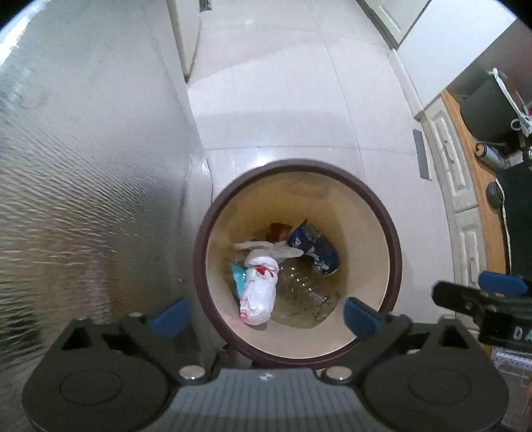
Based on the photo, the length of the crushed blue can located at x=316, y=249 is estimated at 10.1 cm.
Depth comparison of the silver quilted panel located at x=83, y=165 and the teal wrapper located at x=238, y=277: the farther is the teal wrapper.
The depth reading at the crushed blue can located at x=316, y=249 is 41.6 cm.
